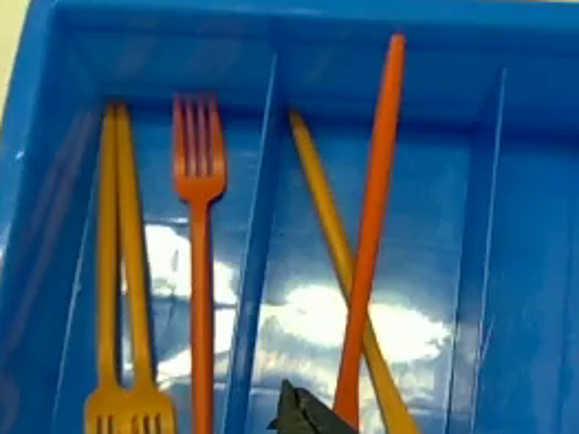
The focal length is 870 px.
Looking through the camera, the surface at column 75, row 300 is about 36.4 cm away.
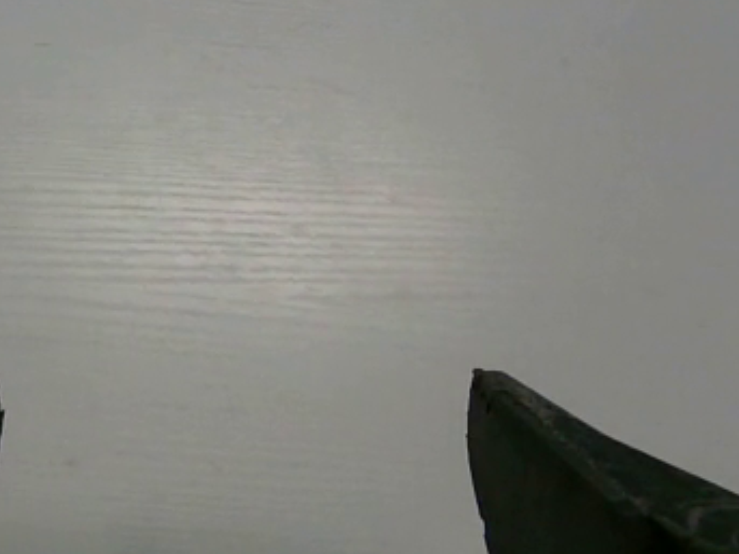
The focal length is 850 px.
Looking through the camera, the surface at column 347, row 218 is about 33.8 cm away.
